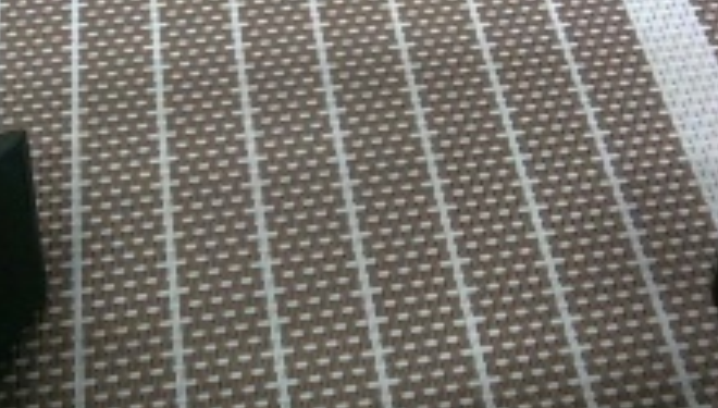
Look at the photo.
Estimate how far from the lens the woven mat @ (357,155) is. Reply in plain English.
I'd estimate 10.4 cm.
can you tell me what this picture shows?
it's a close-up of a brown woven surface with thin pale stripes, a wider white band at the upper right, and dark gripper parts at the edges.
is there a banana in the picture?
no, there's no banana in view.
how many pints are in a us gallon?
there are 8 pints in a us gallon.
